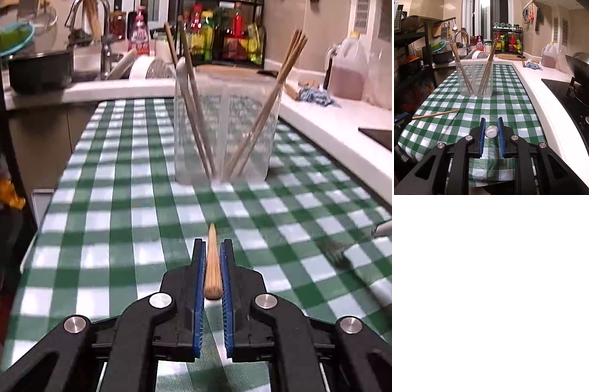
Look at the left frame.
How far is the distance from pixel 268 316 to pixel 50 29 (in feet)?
4.779

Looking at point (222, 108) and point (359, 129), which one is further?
point (359, 129)

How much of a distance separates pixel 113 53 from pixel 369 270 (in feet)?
3.922

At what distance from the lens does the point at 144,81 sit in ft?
2.663

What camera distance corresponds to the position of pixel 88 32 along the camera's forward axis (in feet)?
3.701

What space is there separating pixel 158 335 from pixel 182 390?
0.463 ft

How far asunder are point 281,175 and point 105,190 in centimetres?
27.4

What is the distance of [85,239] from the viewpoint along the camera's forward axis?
293 mm

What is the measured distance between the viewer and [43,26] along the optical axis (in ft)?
3.275

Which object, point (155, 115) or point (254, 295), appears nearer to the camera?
point (254, 295)

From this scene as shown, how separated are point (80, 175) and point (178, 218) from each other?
184mm

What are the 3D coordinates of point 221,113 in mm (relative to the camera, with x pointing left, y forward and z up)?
(-32, 348, 108)

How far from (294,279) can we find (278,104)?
9.24 inches

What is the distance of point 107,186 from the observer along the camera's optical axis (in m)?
0.387

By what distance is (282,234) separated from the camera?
1.032 ft

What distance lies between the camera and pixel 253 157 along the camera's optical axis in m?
0.394

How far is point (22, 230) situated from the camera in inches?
31.27

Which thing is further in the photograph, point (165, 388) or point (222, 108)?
point (222, 108)

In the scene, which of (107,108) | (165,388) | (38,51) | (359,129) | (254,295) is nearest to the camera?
(254,295)

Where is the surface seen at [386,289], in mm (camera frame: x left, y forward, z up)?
(-203, 234, -106)

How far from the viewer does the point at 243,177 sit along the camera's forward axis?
40.7 centimetres

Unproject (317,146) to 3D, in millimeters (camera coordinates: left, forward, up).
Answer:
(-262, 549, 104)

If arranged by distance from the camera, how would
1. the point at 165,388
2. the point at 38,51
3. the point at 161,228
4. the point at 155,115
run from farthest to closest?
the point at 38,51 > the point at 155,115 > the point at 161,228 > the point at 165,388
